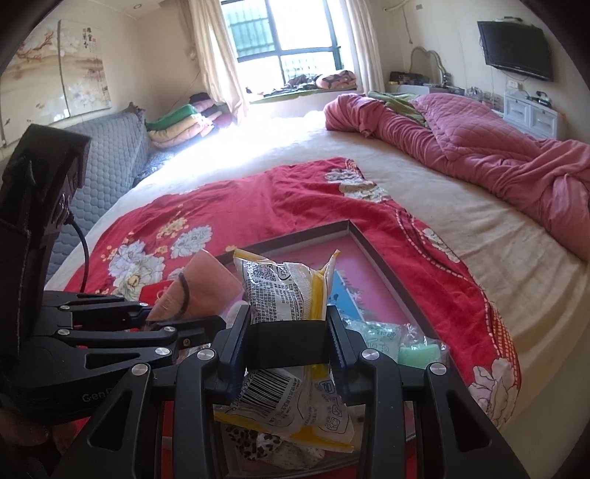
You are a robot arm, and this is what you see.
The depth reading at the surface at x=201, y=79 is 193.5 cm.
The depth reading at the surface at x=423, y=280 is 25.8 cm.
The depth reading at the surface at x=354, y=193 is 47.8 cm.
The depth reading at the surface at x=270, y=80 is 268.6 cm.
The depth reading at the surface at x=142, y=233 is 54.7 cm.
